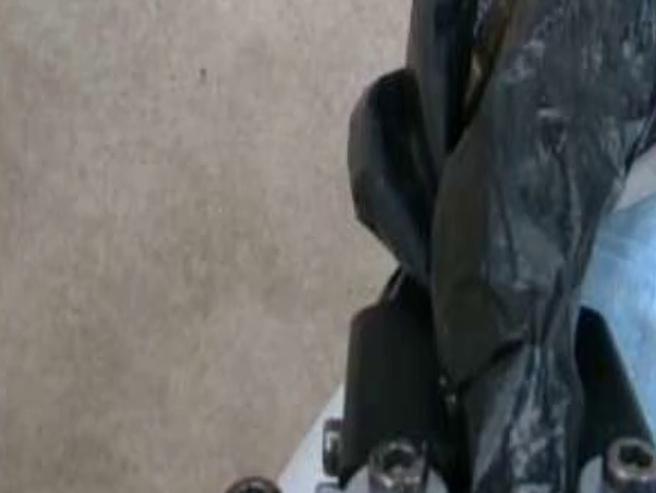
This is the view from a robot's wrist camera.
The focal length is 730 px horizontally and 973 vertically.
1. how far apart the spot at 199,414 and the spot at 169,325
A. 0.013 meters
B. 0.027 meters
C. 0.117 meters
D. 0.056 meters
D
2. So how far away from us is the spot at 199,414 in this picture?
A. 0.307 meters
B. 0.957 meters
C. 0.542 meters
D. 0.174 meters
C
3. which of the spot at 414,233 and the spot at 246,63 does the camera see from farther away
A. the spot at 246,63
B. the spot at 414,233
A
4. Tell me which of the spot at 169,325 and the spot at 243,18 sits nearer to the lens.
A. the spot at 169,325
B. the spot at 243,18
A
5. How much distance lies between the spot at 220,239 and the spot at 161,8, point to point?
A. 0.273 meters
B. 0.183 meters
B
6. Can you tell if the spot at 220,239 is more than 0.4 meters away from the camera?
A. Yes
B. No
A
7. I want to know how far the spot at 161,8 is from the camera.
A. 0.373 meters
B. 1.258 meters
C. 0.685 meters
C
